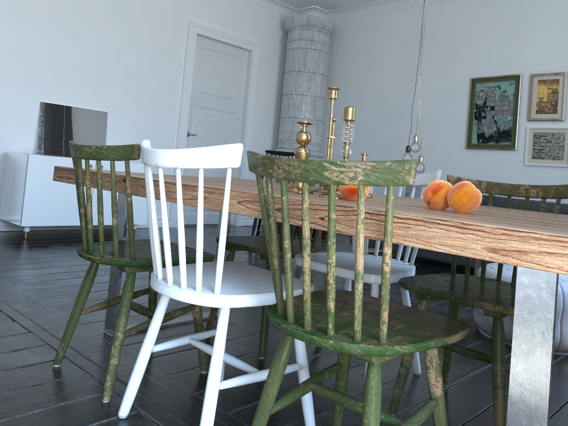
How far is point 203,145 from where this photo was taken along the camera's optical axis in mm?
6437

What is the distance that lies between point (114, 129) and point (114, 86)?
458mm

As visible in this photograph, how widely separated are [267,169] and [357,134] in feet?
19.2

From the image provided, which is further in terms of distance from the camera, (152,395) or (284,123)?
(284,123)

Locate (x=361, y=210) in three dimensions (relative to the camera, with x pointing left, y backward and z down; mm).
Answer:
(-155, -1042, -6)

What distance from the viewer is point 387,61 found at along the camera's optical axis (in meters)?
6.52

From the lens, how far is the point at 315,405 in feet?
6.06

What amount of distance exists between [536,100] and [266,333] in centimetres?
441

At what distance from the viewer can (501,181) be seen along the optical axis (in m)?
5.57

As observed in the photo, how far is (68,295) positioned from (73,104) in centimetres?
286

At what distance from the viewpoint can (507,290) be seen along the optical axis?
5.93ft

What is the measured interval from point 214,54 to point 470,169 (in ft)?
11.2

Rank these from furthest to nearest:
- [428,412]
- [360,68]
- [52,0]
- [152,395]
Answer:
1. [360,68]
2. [52,0]
3. [152,395]
4. [428,412]

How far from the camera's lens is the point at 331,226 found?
108cm

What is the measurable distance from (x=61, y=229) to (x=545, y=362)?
495 cm

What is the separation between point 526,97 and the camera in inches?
211

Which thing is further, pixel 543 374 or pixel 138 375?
pixel 138 375

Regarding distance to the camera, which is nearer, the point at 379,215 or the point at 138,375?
the point at 379,215

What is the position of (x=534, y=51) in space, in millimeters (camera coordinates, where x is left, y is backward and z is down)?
(-2653, -5294, -1697)

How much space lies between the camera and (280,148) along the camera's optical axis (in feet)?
22.9

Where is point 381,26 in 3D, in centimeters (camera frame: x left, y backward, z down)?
(-129, -658, -245)

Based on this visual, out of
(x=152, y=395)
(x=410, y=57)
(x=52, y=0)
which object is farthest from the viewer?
(x=410, y=57)

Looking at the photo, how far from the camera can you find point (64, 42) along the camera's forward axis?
4.97 m
